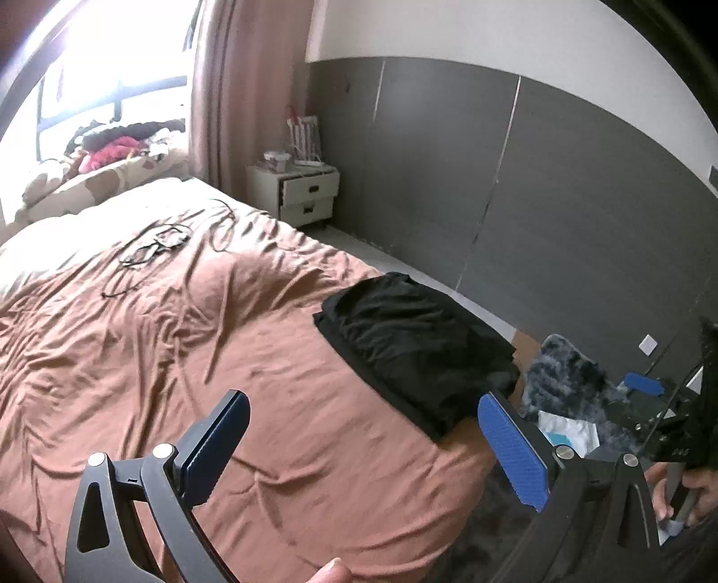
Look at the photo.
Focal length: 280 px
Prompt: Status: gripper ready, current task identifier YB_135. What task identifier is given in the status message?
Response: The task identifier given is YB_135.

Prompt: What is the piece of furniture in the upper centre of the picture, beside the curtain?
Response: It is a small white nightstand with two drawers.

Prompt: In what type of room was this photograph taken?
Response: A bedroom

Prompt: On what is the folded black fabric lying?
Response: On the bed

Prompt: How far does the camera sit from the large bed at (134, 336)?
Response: 389mm

